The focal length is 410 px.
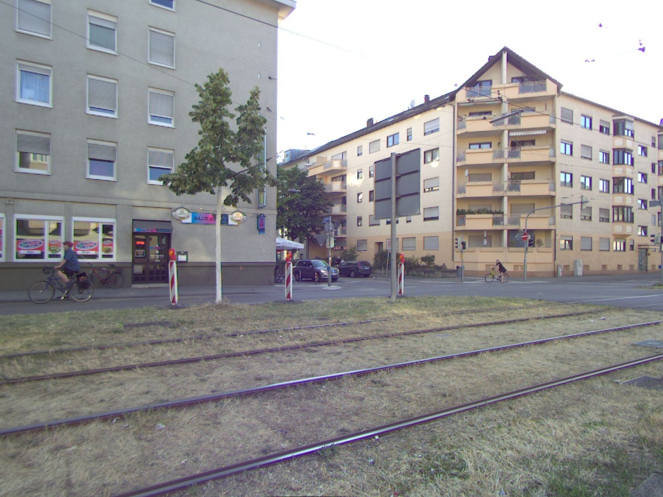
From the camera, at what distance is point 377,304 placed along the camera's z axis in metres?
10.9

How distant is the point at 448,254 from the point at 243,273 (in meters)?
23.5

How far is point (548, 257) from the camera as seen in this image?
3678 cm

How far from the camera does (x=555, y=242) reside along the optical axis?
37.5 metres

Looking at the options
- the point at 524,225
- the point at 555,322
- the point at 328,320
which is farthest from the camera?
the point at 524,225

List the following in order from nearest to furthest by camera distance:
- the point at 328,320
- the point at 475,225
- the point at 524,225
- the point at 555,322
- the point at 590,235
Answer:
1. the point at 328,320
2. the point at 555,322
3. the point at 524,225
4. the point at 475,225
5. the point at 590,235

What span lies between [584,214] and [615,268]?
7.25m

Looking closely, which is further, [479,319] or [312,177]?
[312,177]

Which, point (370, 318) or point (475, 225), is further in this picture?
point (475, 225)

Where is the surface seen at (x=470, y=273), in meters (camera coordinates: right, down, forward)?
(11.58, 2.04, 34.63)

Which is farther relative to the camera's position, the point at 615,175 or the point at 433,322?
the point at 615,175

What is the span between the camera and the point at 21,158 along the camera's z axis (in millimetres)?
19293

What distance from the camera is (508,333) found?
762 centimetres

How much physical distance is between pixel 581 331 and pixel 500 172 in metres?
31.3

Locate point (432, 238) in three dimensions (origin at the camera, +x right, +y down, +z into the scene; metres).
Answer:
(9.81, -0.92, 40.48)

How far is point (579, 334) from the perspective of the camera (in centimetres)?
753

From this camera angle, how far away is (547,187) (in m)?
35.6

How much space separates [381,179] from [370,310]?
453cm

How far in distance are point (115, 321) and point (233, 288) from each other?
10.4 meters

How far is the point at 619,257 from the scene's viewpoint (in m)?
43.8

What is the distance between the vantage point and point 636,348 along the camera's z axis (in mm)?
6645

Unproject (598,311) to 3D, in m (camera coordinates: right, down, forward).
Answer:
(6.90, 1.57, 10.95)

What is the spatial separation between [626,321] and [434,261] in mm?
31122
